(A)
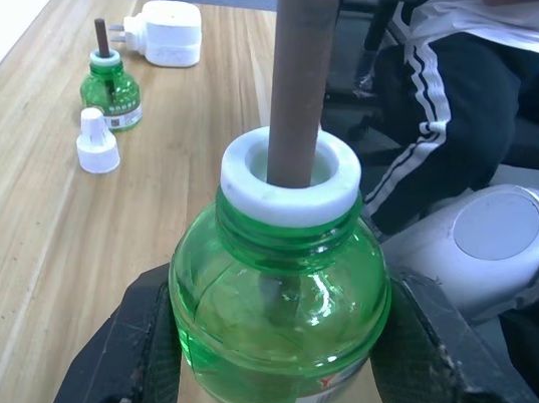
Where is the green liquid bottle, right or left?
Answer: left
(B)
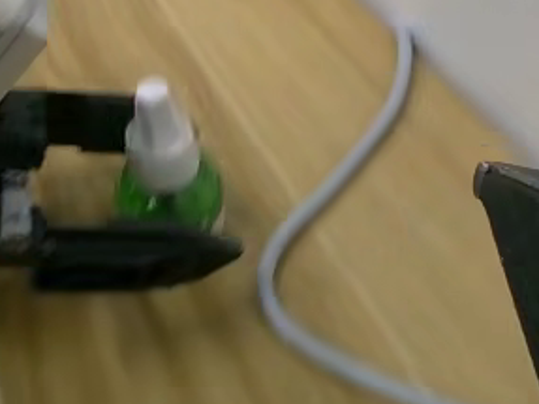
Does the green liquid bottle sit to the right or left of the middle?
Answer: left
